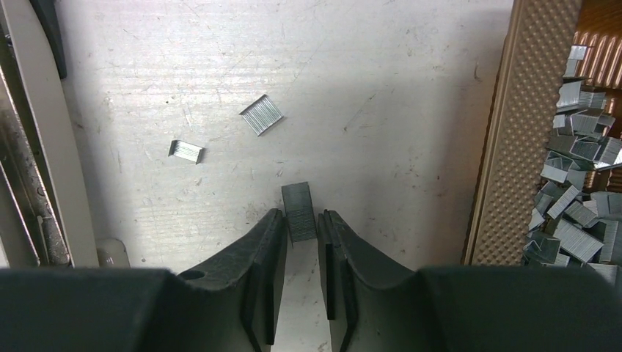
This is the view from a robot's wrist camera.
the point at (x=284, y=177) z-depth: 14.8 cm
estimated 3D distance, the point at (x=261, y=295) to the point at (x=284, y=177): 7.6 cm
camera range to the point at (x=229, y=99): 14.0 cm
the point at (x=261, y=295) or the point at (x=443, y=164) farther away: the point at (x=443, y=164)
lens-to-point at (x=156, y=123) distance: 13.9 cm
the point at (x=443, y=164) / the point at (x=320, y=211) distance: 6.3 cm
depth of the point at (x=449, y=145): 15.2 cm
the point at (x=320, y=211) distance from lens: 15.3 cm
